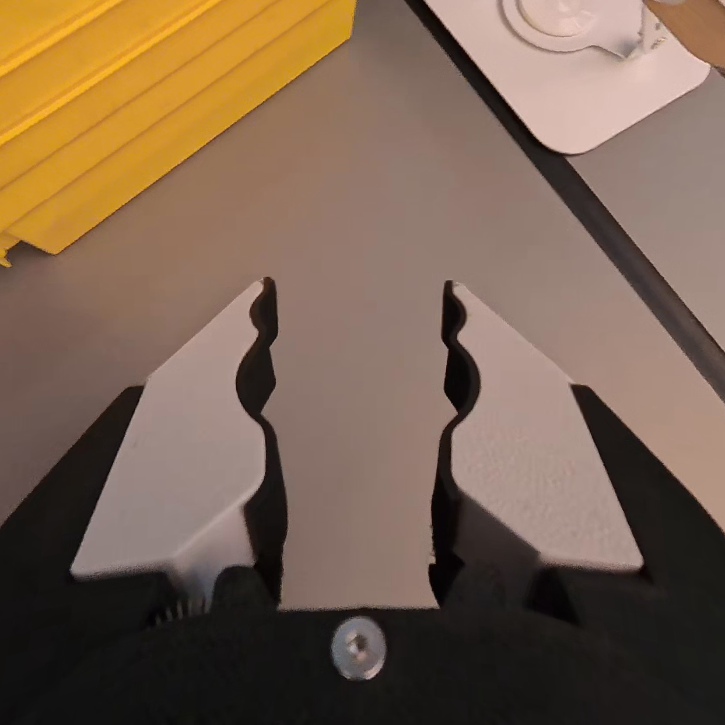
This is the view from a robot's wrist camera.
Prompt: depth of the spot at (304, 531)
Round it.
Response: 0.28m

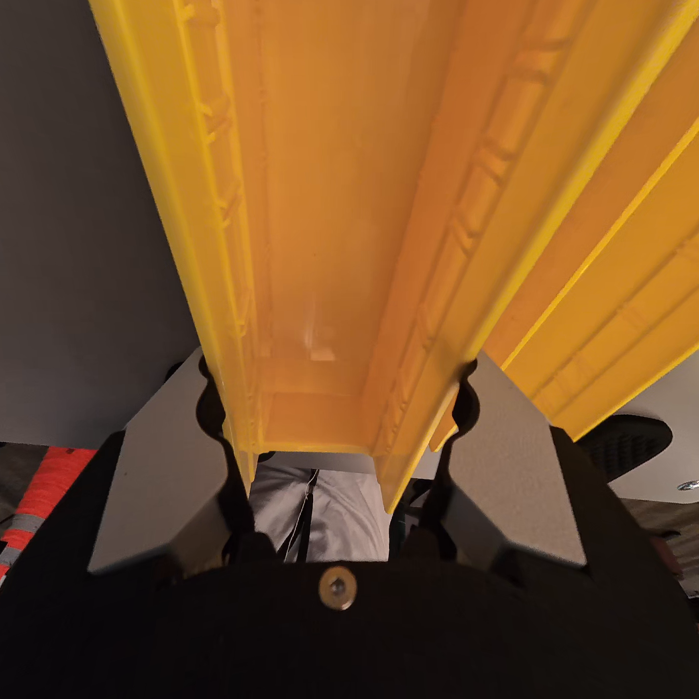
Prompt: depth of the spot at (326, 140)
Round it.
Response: 0.16m

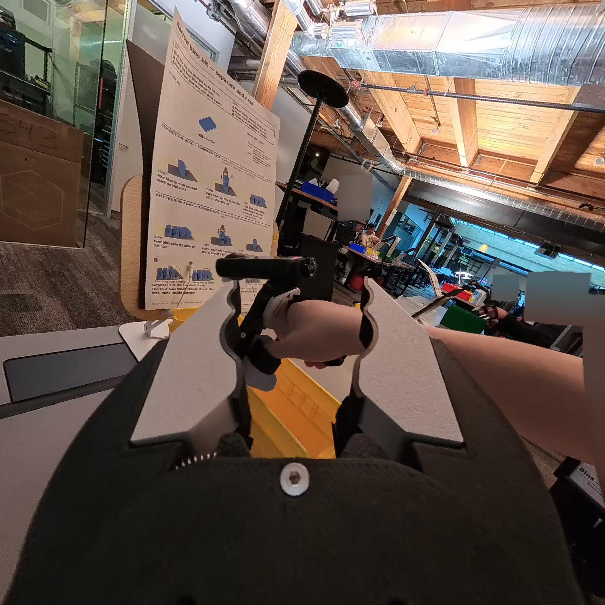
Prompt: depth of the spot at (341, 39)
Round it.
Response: 2.44m

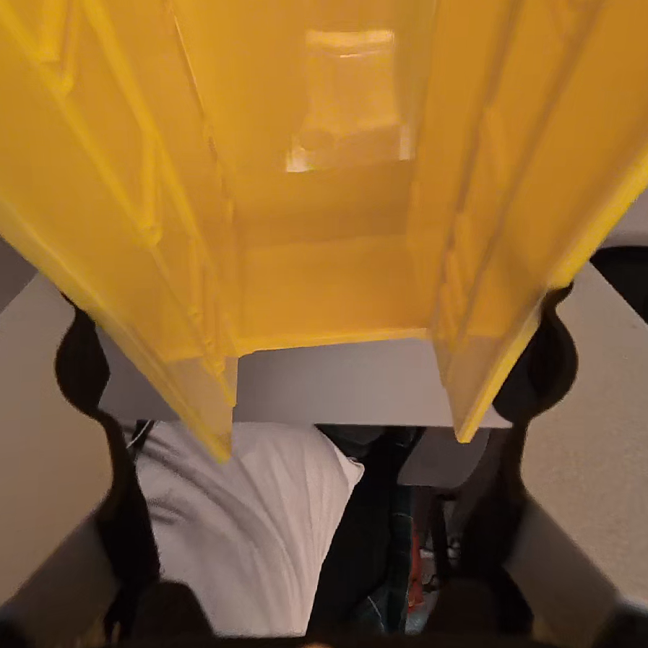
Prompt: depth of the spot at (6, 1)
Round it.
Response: 0.08m

